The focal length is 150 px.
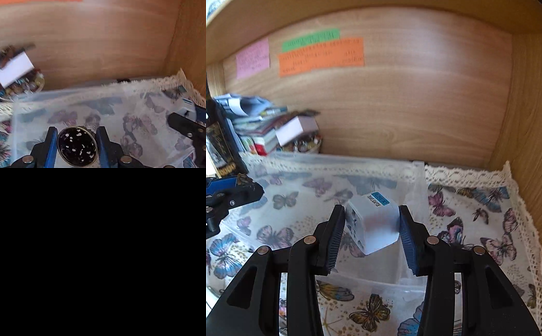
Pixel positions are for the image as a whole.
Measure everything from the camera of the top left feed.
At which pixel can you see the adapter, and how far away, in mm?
(187, 106), 175 mm

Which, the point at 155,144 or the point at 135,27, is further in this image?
the point at 135,27

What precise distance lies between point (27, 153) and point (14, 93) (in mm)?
112

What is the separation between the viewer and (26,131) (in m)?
0.221

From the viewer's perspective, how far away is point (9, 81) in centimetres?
23.1

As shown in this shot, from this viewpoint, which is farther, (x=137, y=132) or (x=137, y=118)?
(x=137, y=118)

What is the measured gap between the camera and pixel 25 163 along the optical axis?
0.209ft

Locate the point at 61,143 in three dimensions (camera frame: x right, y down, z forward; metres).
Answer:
(-0.031, 0.045, 0.103)

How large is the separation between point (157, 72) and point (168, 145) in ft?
1.010

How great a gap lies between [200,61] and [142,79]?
192 millimetres

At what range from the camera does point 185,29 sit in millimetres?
392

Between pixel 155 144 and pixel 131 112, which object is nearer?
pixel 155 144

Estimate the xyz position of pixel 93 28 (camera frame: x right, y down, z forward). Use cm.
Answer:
(-1.9, -13.0, 33.3)

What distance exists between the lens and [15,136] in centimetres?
13.9

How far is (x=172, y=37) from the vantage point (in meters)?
0.446

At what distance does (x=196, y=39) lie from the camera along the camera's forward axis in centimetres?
36.1

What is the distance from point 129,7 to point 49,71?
0.255m

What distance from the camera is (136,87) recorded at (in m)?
0.381
